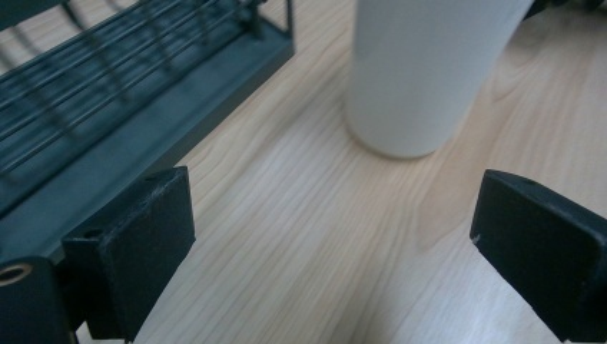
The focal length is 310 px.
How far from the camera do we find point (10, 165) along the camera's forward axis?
0.479 feet

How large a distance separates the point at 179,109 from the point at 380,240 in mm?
134

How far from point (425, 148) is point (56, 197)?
0.190m

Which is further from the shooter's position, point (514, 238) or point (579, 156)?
point (579, 156)

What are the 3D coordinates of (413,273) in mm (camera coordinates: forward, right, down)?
(145, 51, 47)

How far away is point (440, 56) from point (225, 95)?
0.409ft

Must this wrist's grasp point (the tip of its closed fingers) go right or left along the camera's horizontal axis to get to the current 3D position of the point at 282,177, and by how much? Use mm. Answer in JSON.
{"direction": "left", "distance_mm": 21}

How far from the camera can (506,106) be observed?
207mm

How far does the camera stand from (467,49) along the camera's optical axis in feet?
0.396

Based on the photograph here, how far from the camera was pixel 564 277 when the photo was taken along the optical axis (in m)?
0.066

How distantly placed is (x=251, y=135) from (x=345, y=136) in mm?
58

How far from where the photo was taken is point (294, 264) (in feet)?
0.484

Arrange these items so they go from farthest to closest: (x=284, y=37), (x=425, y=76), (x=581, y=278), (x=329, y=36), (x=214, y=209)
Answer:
(x=329, y=36), (x=284, y=37), (x=214, y=209), (x=425, y=76), (x=581, y=278)

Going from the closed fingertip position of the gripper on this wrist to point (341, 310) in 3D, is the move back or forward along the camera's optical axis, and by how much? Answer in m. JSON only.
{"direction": "forward", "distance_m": 0.023}

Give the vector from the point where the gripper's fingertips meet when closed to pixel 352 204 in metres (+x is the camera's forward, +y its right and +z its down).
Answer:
(0.052, 0.017, 0.009)

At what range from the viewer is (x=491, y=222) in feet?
0.278

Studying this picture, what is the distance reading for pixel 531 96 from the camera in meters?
0.212

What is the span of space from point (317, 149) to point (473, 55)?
9.3cm

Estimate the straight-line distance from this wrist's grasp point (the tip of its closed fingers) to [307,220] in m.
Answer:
0.051

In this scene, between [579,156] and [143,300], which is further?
[579,156]

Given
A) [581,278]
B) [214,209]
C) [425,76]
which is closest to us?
[581,278]

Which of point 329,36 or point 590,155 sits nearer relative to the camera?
point 590,155

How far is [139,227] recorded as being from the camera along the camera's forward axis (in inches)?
2.63

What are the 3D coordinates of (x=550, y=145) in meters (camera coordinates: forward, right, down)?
(0.188, 0.150, -0.016)

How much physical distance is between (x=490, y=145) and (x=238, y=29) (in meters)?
0.183

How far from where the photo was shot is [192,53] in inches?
7.91

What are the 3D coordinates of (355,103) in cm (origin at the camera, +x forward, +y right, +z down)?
(17.1, 2.9, -3.8)
